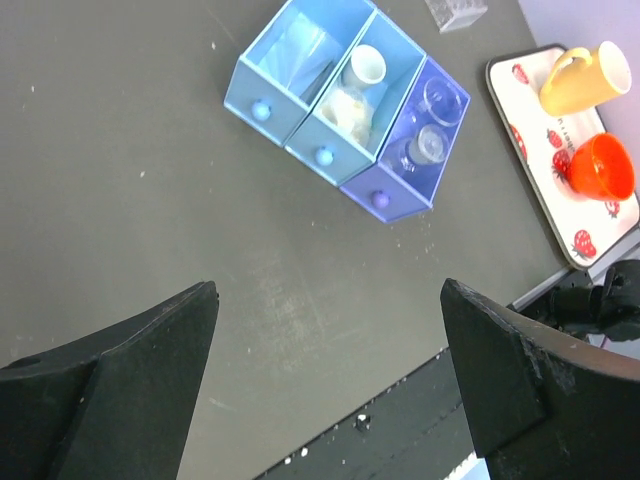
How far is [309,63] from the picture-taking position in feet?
1.47

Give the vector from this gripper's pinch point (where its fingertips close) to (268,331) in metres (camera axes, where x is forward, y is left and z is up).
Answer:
(0.219, 0.054, -0.067)

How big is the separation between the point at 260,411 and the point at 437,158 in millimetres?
291

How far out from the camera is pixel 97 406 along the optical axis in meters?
0.07

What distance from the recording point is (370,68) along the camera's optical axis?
1.443 feet

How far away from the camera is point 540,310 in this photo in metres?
0.53

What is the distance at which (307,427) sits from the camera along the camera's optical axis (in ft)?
1.20

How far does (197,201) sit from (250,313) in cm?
11.5

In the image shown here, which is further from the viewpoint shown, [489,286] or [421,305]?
[489,286]

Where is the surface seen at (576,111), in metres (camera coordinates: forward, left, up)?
(0.630, -0.410, 0.211)

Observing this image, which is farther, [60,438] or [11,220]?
[11,220]

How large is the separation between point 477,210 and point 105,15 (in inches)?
18.77

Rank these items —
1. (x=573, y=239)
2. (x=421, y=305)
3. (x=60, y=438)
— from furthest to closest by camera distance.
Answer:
1. (x=573, y=239)
2. (x=421, y=305)
3. (x=60, y=438)

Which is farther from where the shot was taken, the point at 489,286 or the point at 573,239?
the point at 573,239

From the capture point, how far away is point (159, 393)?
100mm

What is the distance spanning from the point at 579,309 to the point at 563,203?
7.75 inches

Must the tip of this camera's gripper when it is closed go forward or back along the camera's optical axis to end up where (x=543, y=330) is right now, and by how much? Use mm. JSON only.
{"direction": "back", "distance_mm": 56}

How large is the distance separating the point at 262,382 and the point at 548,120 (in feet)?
2.03

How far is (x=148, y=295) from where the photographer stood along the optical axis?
328 millimetres

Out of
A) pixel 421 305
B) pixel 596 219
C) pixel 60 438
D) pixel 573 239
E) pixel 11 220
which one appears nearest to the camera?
pixel 60 438

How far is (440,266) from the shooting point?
481 millimetres

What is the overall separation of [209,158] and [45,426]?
1.114ft

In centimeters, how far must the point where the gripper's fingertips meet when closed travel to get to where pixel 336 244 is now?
27.2

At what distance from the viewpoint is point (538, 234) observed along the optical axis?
582 mm

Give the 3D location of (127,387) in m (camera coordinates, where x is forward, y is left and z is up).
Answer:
(0.085, 0.043, -0.032)

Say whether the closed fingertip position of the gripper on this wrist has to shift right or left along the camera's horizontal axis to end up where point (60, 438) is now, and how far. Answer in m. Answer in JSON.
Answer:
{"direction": "left", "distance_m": 0.046}

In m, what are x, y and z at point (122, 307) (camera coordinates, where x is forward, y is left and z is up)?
(0.318, 0.166, -0.055)
